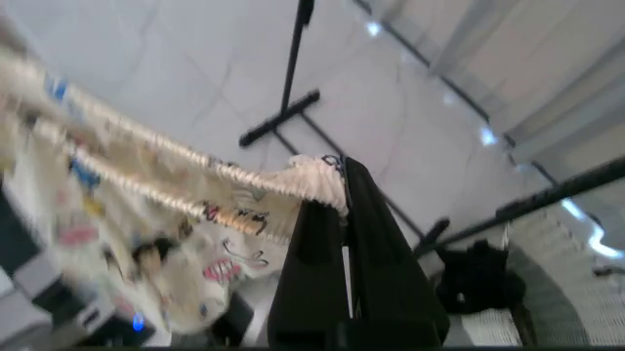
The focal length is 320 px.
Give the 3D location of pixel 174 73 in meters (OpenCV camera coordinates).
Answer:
(-0.539, -0.410, 1.246)

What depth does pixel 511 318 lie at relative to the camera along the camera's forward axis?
62.3cm

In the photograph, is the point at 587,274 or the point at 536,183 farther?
the point at 536,183

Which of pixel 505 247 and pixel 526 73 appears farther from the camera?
pixel 526 73

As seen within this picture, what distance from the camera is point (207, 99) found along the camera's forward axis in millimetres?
1228

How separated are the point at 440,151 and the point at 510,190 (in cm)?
34.0

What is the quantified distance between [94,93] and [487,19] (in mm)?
1520

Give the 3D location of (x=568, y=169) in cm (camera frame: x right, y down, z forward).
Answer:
(107.9, -3.2, 129.9)

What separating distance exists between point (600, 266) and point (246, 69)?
4.258 ft

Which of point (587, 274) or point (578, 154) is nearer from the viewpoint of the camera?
point (587, 274)

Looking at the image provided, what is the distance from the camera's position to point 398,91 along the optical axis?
1.449 m

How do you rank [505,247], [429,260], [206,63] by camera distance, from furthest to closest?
[206,63] > [429,260] > [505,247]

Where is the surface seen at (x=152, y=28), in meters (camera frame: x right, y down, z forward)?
(-0.661, -0.623, 1.314)

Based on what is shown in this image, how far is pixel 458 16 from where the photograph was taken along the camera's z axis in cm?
132.2

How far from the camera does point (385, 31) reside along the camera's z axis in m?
1.585

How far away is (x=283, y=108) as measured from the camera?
1188 millimetres

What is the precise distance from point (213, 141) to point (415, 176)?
0.800 meters

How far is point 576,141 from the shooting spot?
3.902 feet

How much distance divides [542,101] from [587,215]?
0.561 metres

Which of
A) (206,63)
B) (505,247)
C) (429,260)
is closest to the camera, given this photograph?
(505,247)

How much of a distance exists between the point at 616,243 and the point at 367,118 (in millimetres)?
1123

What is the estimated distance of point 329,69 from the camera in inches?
55.91

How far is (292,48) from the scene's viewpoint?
93.0cm
